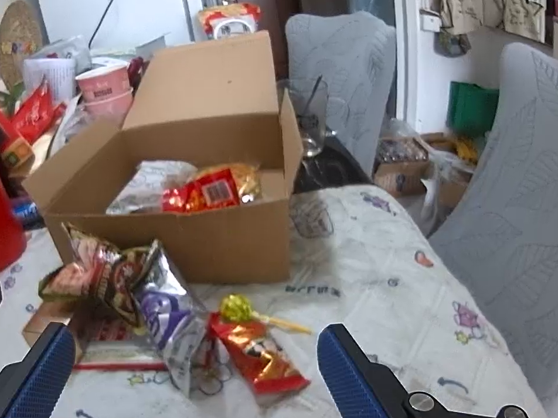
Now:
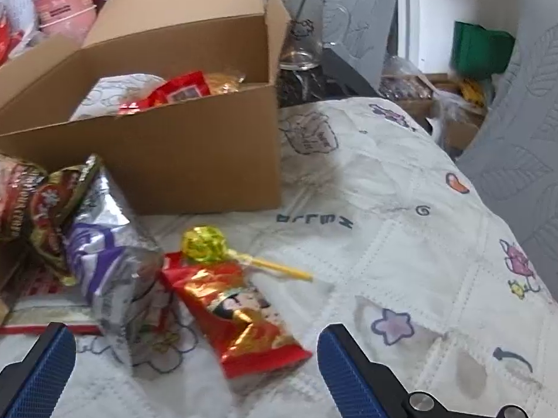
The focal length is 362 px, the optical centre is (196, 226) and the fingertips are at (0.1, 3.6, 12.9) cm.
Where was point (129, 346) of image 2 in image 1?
[189, 377]
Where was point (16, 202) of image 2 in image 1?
[102, 273]
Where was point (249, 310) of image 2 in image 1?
[270, 351]
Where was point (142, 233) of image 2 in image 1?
[195, 299]
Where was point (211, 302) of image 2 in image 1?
[246, 347]
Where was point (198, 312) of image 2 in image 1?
[236, 353]
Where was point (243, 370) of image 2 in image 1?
[267, 389]
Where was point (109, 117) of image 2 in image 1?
[167, 215]
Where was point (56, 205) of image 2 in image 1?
[130, 277]
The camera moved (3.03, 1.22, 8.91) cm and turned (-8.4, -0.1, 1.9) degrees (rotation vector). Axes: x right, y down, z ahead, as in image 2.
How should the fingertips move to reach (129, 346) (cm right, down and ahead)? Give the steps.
Match in image 1: (189, 377)
Lens distortion: small
With the camera's turn undone = (189, 377) rotated by (8.4, 0.1, -1.9) degrees = (194, 318)
Disparity in x = 194 - 129 = 65 px
Pixels from centre = 194 - 196 = -2 px
Depth = (focal length × move right - pixels from centre × move ahead) / disparity = (362 × 3.03 - (-2) × 8.91) / 65 = (1096.86 - (-17.82)) / 65 = 1114.68 / 65 = 17.1 cm
Right of the camera ≈ -3.4 cm
Down from the camera ≈ 6.0 cm
Offset = (right, down, depth) - fingertips = (-3.4, 6.0, 17.1) - (0.1, 3.6, 12.9) = (-3.5, 2.4, 4.2) cm
Would closing now pinch that exact spot? no
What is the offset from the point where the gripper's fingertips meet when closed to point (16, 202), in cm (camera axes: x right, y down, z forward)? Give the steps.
Match in image 1: (102, 273)
Lens distortion: too large to triangulate
Depth by eye ≈ 18.7 cm
Right of the camera ≈ -10.3 cm
Down from the camera ≈ -1.4 cm
Offset = (right, down, depth) - fingertips = (-10.3, -1.4, 18.7) - (0.1, 3.6, 12.9) = (-10.4, -5.0, 5.8) cm
Would closing now pinch that exact spot? no
